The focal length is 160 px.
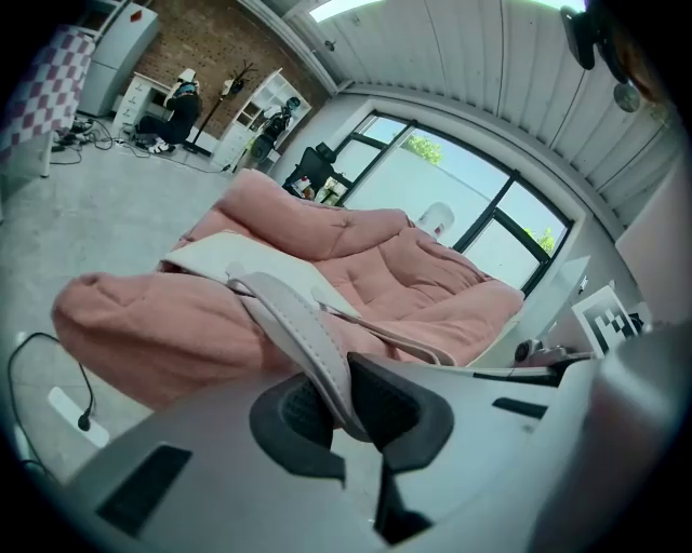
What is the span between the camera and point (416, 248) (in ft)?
1.86

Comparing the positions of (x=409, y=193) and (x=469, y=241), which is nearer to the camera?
(x=469, y=241)

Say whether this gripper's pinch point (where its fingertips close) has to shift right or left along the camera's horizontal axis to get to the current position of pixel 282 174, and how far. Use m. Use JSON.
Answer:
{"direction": "left", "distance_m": 1.244}

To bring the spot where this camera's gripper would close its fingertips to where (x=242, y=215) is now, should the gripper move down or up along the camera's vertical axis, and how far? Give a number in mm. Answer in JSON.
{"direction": "up", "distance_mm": 225}

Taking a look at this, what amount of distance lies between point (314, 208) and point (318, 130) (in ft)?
10.79

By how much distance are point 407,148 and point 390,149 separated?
0.830ft

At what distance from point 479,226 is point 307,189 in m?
2.07

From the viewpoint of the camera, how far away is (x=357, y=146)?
249.0cm

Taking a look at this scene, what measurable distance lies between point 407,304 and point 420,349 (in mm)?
319

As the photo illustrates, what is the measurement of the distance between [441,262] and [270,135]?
9.710ft

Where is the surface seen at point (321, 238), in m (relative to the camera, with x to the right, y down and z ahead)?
(-0.081, -0.126, 0.582)

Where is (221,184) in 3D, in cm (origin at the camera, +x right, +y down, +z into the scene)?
(-163.7, -118.7, 173.4)

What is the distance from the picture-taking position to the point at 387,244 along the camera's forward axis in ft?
2.12

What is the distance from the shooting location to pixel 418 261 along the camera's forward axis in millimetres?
525

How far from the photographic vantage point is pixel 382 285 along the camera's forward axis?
1.737 ft

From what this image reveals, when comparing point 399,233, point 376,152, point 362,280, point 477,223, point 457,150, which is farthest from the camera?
point 376,152

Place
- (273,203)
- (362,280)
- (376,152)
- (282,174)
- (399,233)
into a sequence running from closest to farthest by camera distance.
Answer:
(273,203) < (362,280) < (399,233) < (376,152) < (282,174)

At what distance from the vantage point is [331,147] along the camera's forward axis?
2.58 metres

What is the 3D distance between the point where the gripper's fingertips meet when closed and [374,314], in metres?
0.34

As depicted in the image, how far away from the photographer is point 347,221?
0.64 m

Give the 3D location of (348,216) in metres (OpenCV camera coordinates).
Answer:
(0.019, -0.230, 0.648)

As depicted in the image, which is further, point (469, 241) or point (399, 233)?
point (469, 241)

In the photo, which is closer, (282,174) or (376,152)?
(376,152)

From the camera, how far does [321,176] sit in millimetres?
2156

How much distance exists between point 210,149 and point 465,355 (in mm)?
3953

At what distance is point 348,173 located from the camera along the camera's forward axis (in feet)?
8.32

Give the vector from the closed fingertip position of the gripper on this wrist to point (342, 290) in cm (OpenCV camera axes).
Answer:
(-1.4, 0.3, 43.2)
